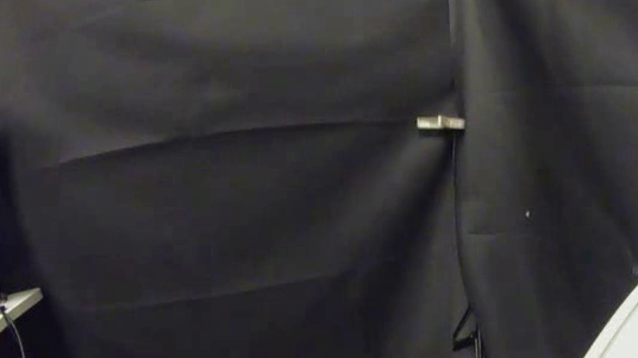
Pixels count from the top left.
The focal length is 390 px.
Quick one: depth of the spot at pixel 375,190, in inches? 35 in.
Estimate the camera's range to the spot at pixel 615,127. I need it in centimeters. 56 cm.
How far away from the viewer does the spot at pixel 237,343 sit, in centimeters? 84 cm.
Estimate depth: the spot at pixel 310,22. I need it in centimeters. 85 cm.
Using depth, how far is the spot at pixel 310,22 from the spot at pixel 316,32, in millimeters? 36 mm.
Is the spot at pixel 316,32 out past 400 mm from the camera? Yes.
